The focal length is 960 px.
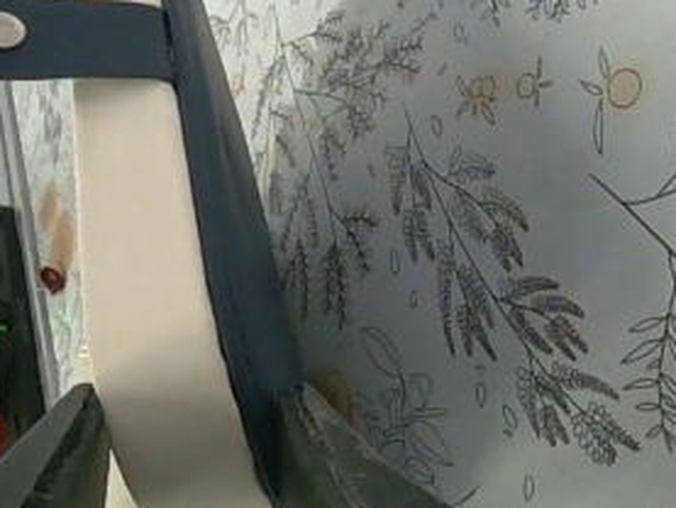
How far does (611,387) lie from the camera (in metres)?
0.196

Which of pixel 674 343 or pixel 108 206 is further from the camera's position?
pixel 674 343

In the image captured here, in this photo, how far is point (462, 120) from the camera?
0.243 m

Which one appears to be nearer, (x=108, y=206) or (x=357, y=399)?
(x=108, y=206)

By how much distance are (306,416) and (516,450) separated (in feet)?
0.327

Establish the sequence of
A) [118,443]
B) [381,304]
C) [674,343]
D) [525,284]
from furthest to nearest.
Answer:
[381,304]
[525,284]
[674,343]
[118,443]

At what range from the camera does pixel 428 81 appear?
256 millimetres

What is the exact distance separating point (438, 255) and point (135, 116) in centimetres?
10.5

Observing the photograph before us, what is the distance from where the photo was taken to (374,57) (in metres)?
0.278

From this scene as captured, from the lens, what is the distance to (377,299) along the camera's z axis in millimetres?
261

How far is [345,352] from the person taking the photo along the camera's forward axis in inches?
10.60

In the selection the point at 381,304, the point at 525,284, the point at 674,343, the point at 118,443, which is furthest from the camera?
the point at 381,304

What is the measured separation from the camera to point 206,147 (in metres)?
0.157

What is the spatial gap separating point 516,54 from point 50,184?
34.7cm

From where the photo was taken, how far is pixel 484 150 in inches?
9.26

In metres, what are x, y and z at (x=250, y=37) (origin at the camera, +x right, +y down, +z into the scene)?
(-0.032, -0.077, 0.342)

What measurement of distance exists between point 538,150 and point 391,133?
55mm

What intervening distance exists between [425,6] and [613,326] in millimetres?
107

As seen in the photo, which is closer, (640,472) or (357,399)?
(640,472)

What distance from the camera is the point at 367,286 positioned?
0.266 metres

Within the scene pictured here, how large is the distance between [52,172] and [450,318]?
0.338 m

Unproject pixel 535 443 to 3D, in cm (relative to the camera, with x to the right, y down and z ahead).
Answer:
(4.1, 4.0, 21.0)

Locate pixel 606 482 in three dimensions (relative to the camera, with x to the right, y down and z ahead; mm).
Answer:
(52, 45, 194)
